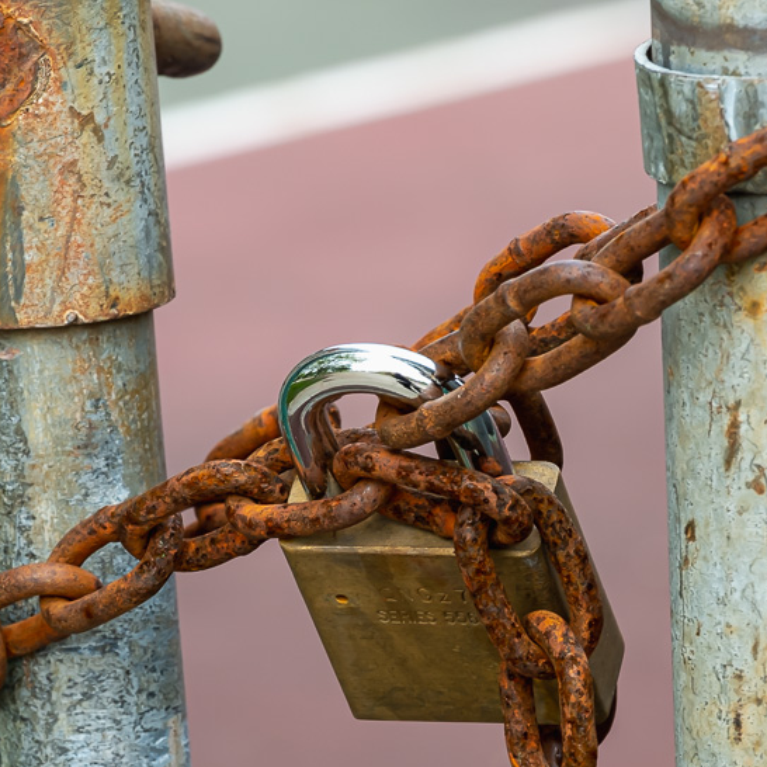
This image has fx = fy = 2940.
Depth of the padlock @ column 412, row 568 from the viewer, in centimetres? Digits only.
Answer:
56.3
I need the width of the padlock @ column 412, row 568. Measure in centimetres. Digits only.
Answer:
5.5
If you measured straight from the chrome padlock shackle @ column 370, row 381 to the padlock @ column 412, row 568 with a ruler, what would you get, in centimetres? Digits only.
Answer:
4.7
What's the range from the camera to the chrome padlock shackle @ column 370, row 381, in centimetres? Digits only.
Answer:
53.3
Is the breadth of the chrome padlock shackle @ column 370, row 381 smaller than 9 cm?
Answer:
Yes.
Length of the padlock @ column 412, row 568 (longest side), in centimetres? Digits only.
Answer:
7.9
